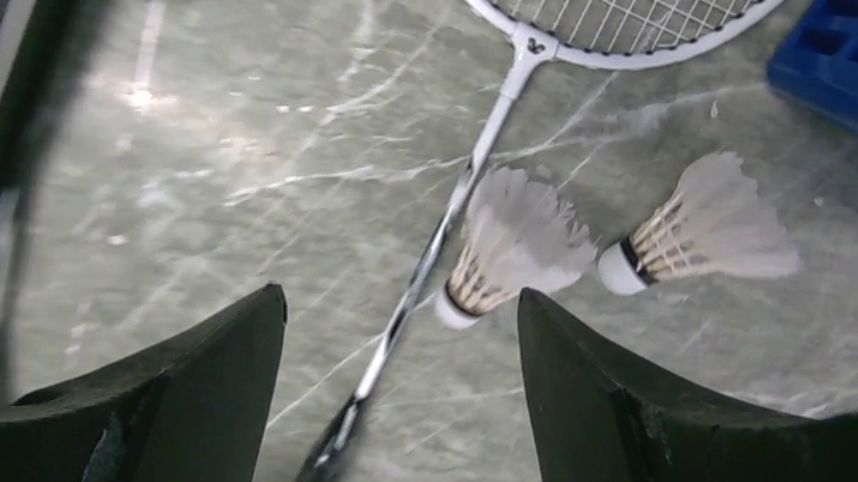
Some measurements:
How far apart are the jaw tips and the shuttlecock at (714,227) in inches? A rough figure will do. approximately 6 inches
